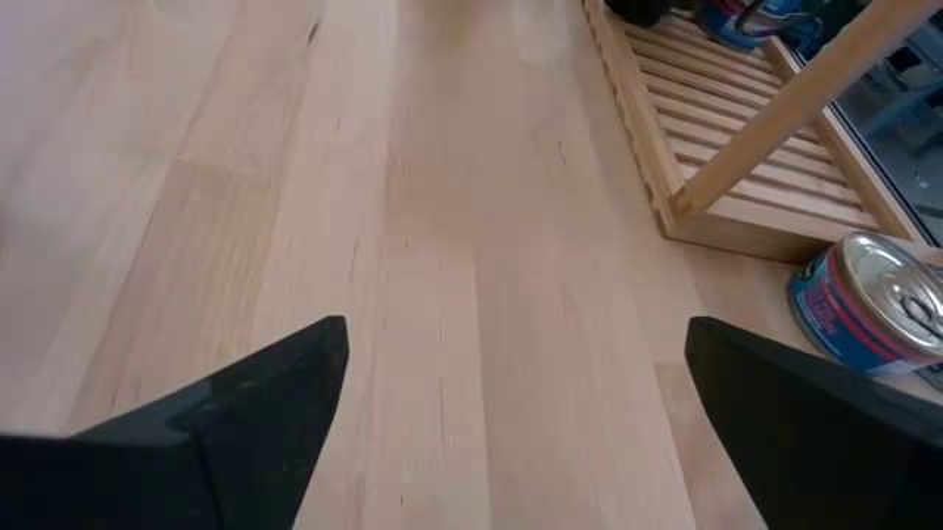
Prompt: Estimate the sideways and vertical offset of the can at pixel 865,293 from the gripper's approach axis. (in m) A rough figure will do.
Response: Right by 0.21 metres and down by 0.05 metres.

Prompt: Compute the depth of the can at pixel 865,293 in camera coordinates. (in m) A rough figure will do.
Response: 0.26 metres.

